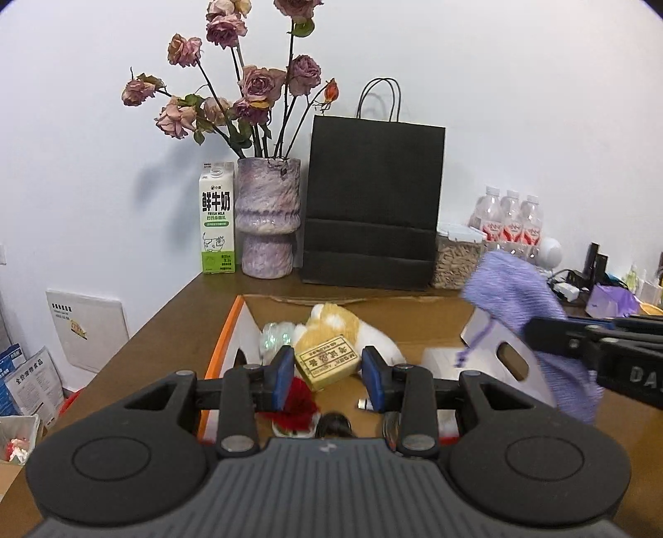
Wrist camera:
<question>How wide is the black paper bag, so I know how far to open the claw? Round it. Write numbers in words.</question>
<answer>Twenty-six centimetres.</answer>
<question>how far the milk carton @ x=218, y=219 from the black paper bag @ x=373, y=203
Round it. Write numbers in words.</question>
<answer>Thirty-two centimetres.</answer>
